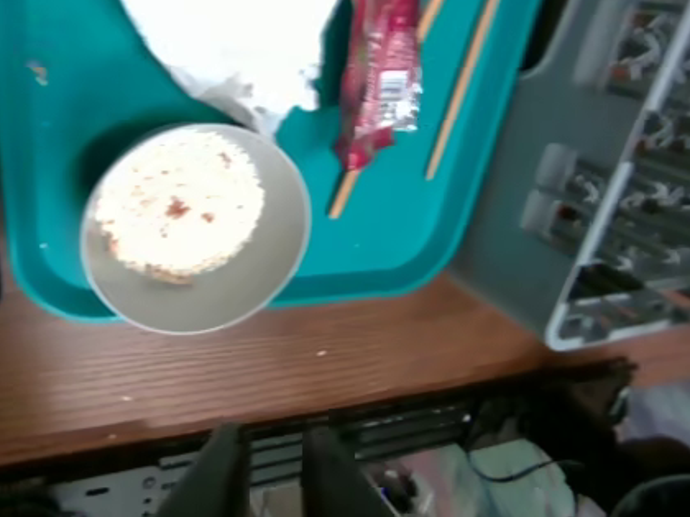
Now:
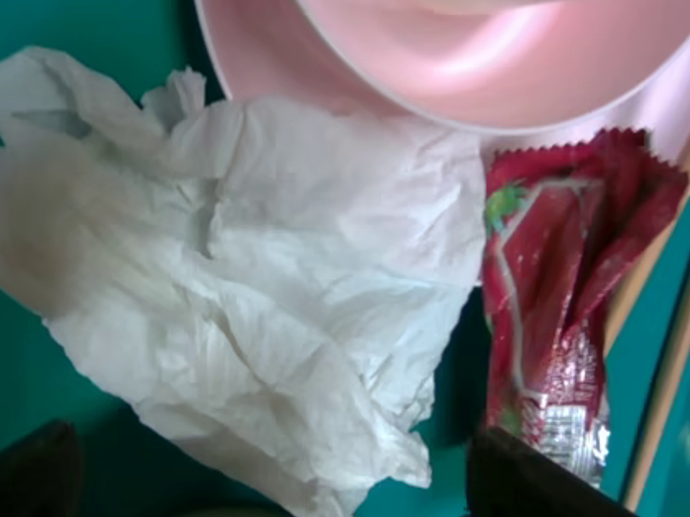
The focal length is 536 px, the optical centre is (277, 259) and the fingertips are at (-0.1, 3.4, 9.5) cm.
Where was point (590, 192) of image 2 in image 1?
out of view
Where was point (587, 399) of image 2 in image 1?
[408, 65]
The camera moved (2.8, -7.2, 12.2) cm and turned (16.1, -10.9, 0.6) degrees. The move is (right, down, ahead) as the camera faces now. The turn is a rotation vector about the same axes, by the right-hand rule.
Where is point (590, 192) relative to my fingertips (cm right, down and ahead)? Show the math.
In image 1: out of view, so can't triangulate
Depth by eye ≈ 14.0 cm
Right of the camera = (x - centre x) * depth / focal length = (590 - 277) * 14.0 / 536 = 8.2 cm
Down from the camera = (y - centre y) * depth / focal length = (192 - 259) * 14.0 / 536 = -1.8 cm
From the fingertips = (right, down, depth) - fingertips = (8.2, -1.8, 14.0) - (-0.1, 3.4, 9.5) = (8.3, -5.2, 4.5) cm
Between the fingers? no
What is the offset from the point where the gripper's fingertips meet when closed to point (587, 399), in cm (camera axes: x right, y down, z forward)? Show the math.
In image 1: (408, 65)
Lens distortion: small
With the camera's turn undone = (408, 65) rotated by (-16.1, 10.9, -0.6) degrees = (510, 215)
Shift in y = 215 - 399 = -184 px
Pixels from centre = 215 - 259 = -44 px
Depth = (focal length * move down - pixels from centre * move ahead) / shift = (536 * (-7.2) - (-44) * 12.2) / (-184) = (-3859.2 - (-536.8)) / (-184) = -3322.4 / (-184) = 18.1 cm
Right of the camera = (x - centre x) * depth / focal length = (587 - 277) * 18.1 / 536 = 10.5 cm
Down from the camera = (y - centre y) * depth / focal length = (399 - 259) * 18.1 / 536 = 4.7 cm
From the fingertips = (right, down, depth) - fingertips = (10.5, 4.7, 18.1) - (-0.1, 3.4, 9.5) = (10.6, 1.3, 8.6) cm
Between the fingers? no
